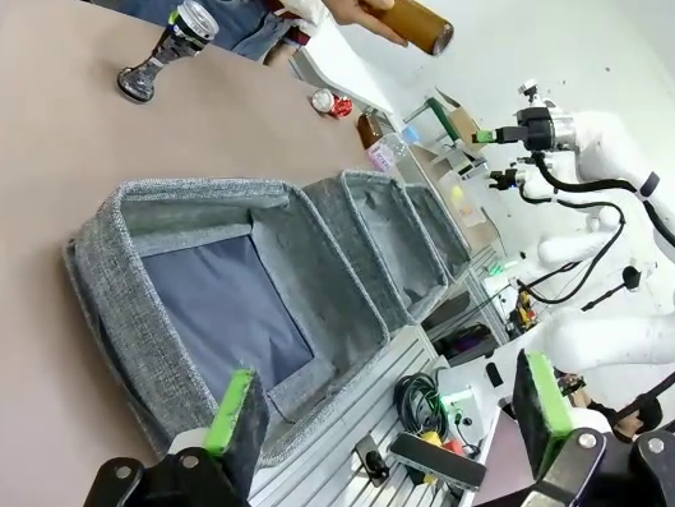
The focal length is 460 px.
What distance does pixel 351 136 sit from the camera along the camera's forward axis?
106.0 cm

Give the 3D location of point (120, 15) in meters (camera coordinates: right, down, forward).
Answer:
(-0.307, -0.341, 0.550)

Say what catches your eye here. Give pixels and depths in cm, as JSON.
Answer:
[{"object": "black-silver can", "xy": [165, 49], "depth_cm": 45.9}]

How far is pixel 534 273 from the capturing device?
2046 millimetres

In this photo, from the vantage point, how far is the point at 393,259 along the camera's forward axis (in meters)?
0.838

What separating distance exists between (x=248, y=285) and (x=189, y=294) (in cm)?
8.8

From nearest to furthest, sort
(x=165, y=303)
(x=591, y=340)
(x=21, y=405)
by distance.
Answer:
(x=21, y=405) < (x=165, y=303) < (x=591, y=340)

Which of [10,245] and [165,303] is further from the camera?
[165,303]

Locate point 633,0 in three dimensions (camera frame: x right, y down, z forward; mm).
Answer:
(2149, -1780, 2470)

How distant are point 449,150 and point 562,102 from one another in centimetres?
136.0

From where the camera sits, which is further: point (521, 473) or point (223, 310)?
point (521, 473)

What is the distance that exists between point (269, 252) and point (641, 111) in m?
3.412

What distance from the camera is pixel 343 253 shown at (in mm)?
580

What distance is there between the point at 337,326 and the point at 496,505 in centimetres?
41.2

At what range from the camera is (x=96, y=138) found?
1.358 feet

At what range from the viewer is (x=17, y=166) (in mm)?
322

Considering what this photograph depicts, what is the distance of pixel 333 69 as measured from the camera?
134.9 centimetres

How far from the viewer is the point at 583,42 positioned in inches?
112.54
